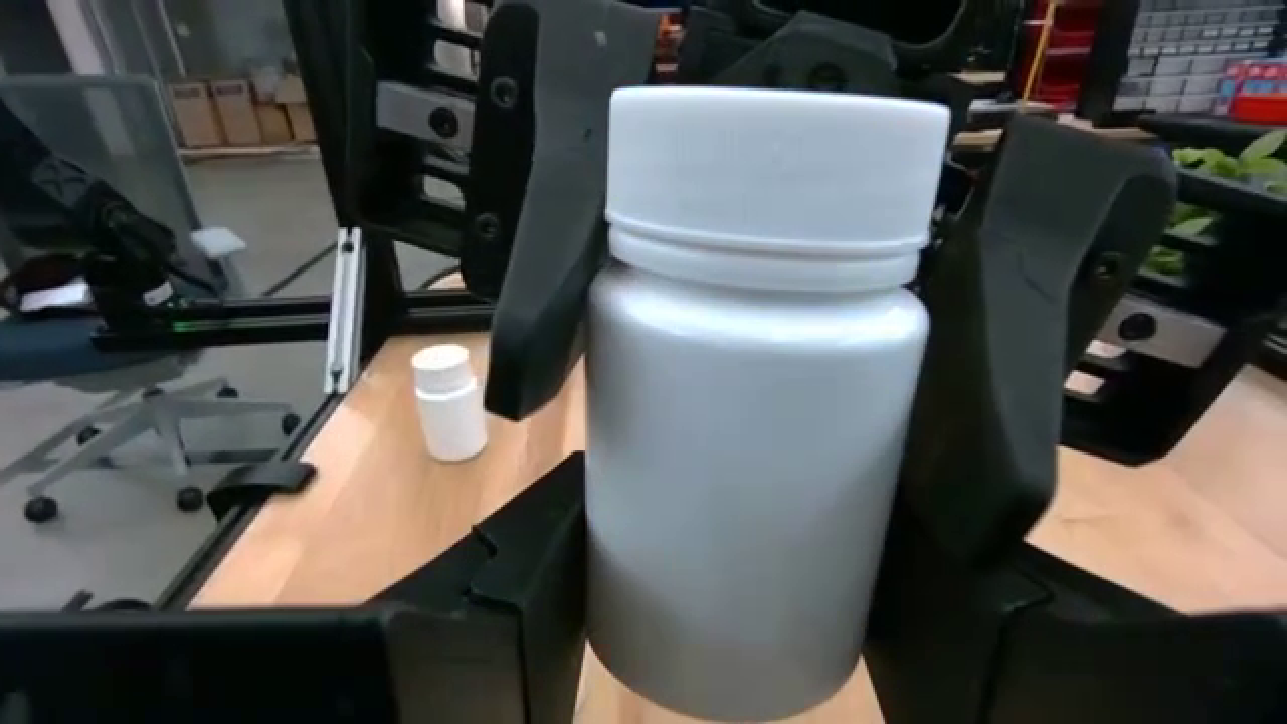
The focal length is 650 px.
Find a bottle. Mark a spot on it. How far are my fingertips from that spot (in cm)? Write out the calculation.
Where the fingertips would meet: at (710, 475), depth ~ 10.9 cm
Bottle: at (757, 322), depth ~ 6.6 cm
Ahead = object depth - fingertip depth = 6.6 - 10.9 = -4.3 cm
Right of the fingertips ~ 0.1 cm
Down from the fingertips ~ -2.3 cm
Total distance = sqrt(ahead**2 + right**2 + down**2) = sqrt((-4.3)**2 + 0.1**2 + (-2.3)**2) = 4.9 cm
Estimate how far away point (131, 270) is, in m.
0.594
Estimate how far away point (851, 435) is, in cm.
7.1
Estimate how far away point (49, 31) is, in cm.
452.6
